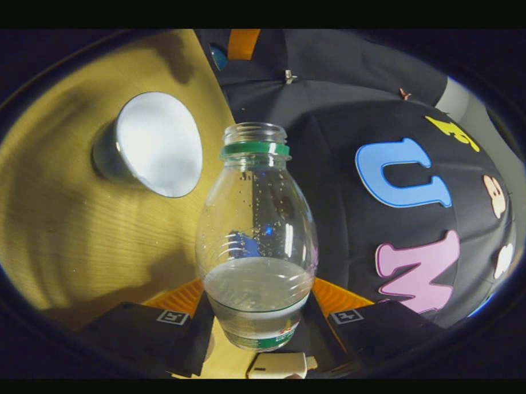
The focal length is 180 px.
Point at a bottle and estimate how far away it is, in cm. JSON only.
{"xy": [256, 227], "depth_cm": 7.4}
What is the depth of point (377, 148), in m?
0.41
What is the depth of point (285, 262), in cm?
7.5
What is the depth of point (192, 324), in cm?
6.5
